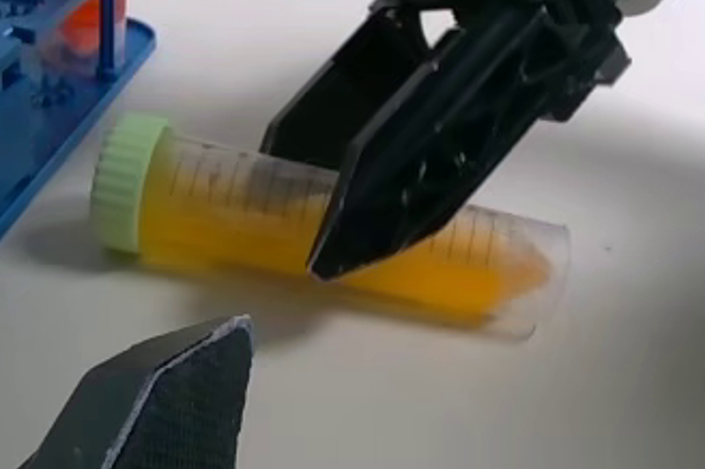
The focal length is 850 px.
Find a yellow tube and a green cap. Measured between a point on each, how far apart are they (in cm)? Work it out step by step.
Yellow tube: pixel (181, 201), depth ≈ 21.3 cm
Green cap: pixel (130, 145), depth ≈ 21.0 cm
Difference in the image plane ≈ 1.8 cm
Depth difference = 21.3 − 21.0 = 0.3 cm
Distance = √(difference in the image plane² + depth difference²) = √(1.8² + 0.3²) = 1.8 cm
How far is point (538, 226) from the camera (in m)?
0.23
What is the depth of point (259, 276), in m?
0.22
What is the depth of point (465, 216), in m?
0.23
